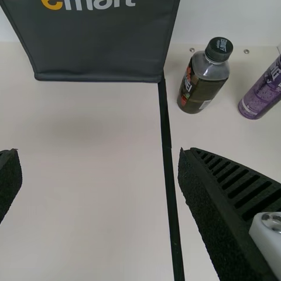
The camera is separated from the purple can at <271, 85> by 0.42 meters.
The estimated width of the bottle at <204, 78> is 0.07 meters.
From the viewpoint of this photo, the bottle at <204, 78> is 0.40 meters away.
